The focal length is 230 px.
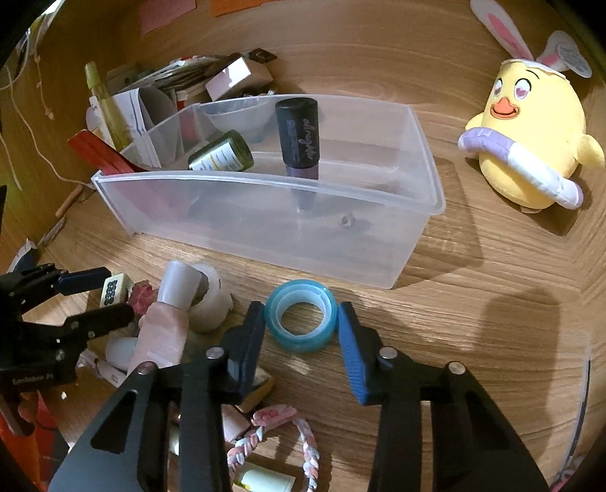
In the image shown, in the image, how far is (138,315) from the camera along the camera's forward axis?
0.460 feet

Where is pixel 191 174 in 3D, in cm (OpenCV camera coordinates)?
(-5.7, -4.1, 11.0)

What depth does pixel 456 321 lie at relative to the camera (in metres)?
0.12

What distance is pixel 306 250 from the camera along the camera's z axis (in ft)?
0.44

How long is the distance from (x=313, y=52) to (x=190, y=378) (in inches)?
14.74

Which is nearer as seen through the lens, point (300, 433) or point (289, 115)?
point (300, 433)

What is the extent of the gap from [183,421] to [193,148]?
0.946ft

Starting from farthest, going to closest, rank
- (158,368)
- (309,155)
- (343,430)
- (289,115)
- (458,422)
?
(309,155) → (289,115) → (343,430) → (158,368) → (458,422)

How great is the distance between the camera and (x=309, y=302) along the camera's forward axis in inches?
5.37

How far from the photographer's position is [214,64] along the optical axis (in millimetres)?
221

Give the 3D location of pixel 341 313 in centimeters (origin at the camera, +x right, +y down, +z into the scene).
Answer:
(2.1, 3.1, 11.2)

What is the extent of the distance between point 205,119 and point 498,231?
34.7cm

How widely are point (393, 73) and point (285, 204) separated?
28.7cm

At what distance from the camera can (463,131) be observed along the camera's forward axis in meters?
0.25

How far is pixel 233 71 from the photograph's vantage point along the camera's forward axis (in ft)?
0.77

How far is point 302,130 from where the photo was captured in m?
0.13

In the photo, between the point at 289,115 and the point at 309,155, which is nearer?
the point at 289,115

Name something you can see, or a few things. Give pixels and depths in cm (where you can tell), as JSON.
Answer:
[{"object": "green bottle", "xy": [224, 153], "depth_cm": 18.4}, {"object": "dark tube", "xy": [299, 140], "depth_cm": 13.2}, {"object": "yellow chick plush", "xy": [530, 148]}, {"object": "braided band", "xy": [280, 435]}, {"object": "pink tube", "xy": [167, 326], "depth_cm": 9.7}, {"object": "clear plastic bin", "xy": [265, 220]}]
